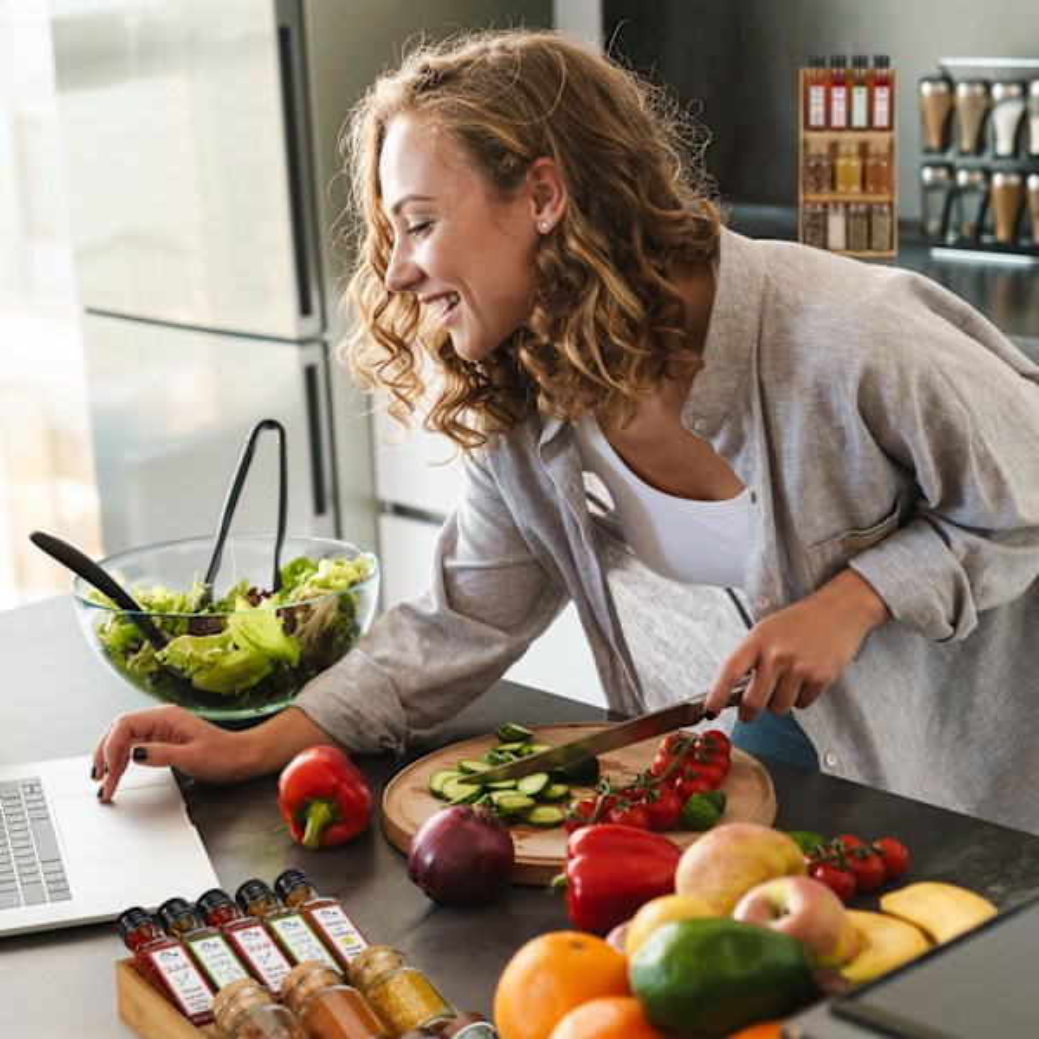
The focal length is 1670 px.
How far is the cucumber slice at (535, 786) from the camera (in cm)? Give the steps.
Edge pixels: (516, 790), (550, 780)
Real span ≈ 2.8 cm
Apparent span = √((550 − 516)² + (790 − 780)²) = 35 px
Distance from the camera = focal length × real span ÷ apparent span = 1670 × 2.8 ÷ 35 = 133.6 cm
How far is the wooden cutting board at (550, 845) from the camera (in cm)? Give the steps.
Edge pixels: (384, 836), (765, 769)
Real span ≈ 31.5 cm
Apparent span = √((765 − 384)² + (836 − 769)²) = 387 px
Distance from the camera = focal length × real span ÷ apparent span = 1670 × 31.5 ÷ 387 = 135.9 cm
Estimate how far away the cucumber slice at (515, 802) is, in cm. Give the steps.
Edge pixels: (491, 801), (535, 801)
Real span ≈ 3.5 cm
Apparent span = 535 − 491 = 44 px
Distance from the camera = focal length × real span ÷ apparent span = 1670 × 3.5 ÷ 44 = 132.8 cm
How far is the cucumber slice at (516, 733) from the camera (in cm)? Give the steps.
Edge pixels: (495, 735), (532, 732)
Real span ≈ 3.3 cm
Apparent span = √((532 − 495)² + (735 − 732)²) = 37 px
Distance from the camera = focal length × real span ÷ apparent span = 1670 × 3.3 ÷ 37 = 148.9 cm
